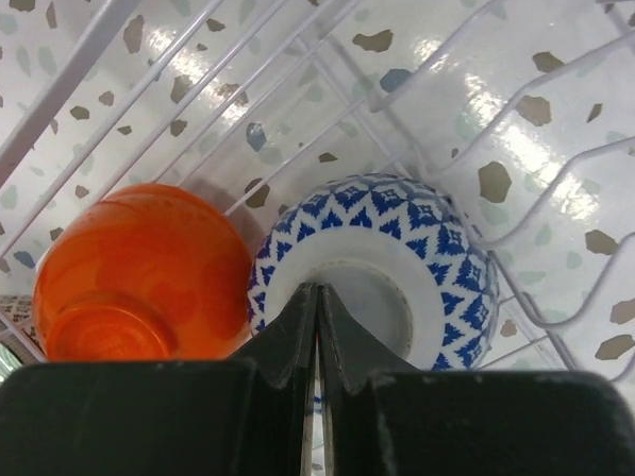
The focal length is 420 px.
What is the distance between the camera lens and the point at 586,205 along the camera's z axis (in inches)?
8.04

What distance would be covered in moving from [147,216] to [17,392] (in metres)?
0.17

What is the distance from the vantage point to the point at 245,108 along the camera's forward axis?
0.763 ft

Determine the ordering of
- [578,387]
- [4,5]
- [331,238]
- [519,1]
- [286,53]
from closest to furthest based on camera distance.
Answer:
[578,387]
[331,238]
[519,1]
[286,53]
[4,5]

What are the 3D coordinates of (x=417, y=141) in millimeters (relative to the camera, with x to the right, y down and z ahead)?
(51, -50, 215)

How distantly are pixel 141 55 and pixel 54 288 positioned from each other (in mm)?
139

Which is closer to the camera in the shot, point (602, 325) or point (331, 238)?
point (331, 238)

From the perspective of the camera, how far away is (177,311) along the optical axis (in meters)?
0.18

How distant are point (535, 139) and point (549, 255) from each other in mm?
61

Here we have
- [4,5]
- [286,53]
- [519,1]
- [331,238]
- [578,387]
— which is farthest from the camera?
[4,5]

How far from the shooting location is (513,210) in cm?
21.4

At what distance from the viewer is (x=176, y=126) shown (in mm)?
246

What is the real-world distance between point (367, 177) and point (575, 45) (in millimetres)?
111

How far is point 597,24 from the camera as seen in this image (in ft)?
0.59

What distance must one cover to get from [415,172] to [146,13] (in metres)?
0.17

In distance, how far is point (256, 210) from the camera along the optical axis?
0.821 feet

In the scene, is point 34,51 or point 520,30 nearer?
point 520,30

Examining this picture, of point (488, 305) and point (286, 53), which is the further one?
point (286, 53)

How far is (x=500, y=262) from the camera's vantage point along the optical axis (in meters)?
0.22

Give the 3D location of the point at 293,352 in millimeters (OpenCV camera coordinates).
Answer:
(-5, 23, 85)

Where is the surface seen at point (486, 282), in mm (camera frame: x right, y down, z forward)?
(65, 17, 161)

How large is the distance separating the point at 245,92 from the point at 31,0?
14.1 cm

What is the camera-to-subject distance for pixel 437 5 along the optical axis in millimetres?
194
